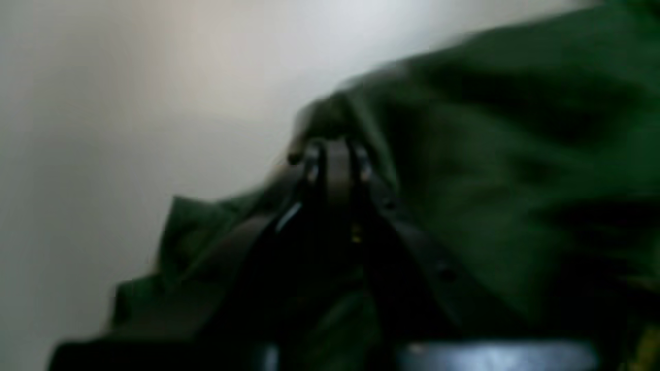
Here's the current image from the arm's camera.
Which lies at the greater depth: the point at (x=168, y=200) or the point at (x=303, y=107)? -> The point at (x=303, y=107).
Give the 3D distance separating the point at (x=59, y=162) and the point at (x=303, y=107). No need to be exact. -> About 11 centimetres.
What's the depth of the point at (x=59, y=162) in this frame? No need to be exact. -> About 11 centimetres.
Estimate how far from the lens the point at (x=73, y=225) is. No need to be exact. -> About 11 centimetres.
